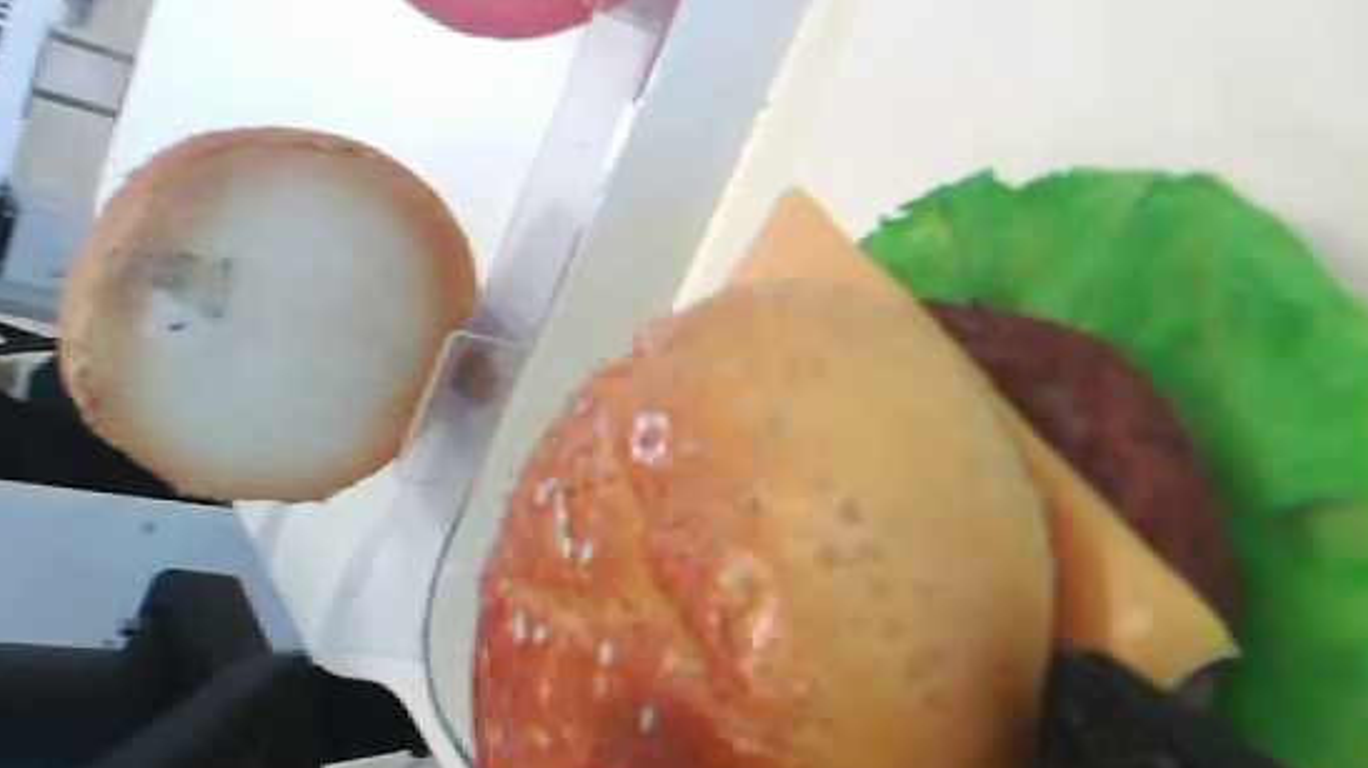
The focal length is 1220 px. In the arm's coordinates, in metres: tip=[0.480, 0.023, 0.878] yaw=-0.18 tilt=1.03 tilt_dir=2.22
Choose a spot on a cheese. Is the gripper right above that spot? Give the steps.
Cheese: pixel (1126, 606)
Going straight down, the gripper lands at: (699, 730)
Gap right in the picture ~ 0.029 m
Gap up in the picture ~ 0.013 m
Picture right, in the arm's axes = (cos(yaw), sin(yaw)) = (cos(-0.18), sin(-0.18)) = (0.984, -0.179)
Picture up, in the arm's axes = (-sin(yaw), cos(yaw)) = (0.179, 0.984)
Move = gap right * picture right + gap up * picture up = 0.029 * (0.984, -0.179) + 0.013 * (0.179, 0.984) = (0.031, 0.008) m
Target = tip + move = (0.480, 0.023) + (0.031, 0.008) = (0.511, 0.031) m
Distance to move = sqrt(0.031**2 + 0.008**2) = 0.032 m
Lined up (within 0.02 m)? 0.032 >= 0.02, so no
